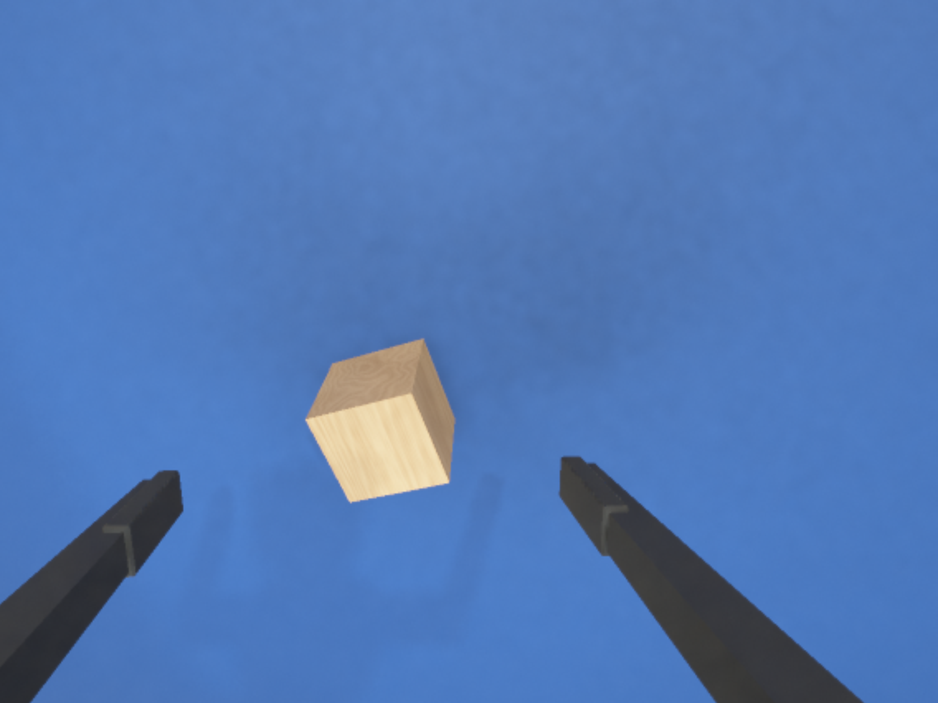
In which direction and by how much should the end effector translate sideways to align with the block at pixel <385, 423> in centimeters? Digits only. Count right as positive.

0.3

For a student exercise: find the displacement, in the gripper frame, from the fingertips to the point at <445, 165>. Report lengths in centimeters. Digits only. Count right and down and forward as positive.

(2.1, -7.9, 3.8)

To line the hand up with the point at <251, 647>, how far left or right, and how far up or down in centimeters? Digits only. Positive means right and down.

(-6.6, 14.5)

Estimate the distance between the camera and the point at <933, 150>. Report lengths in centimeters. Digits only.

14.2

